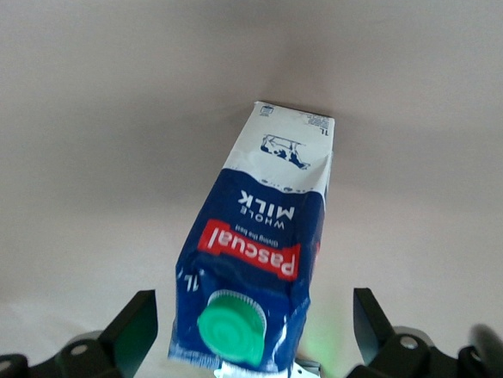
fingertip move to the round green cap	1.0 centimeters left, 1.0 centimeters down, 0.9 centimeters back
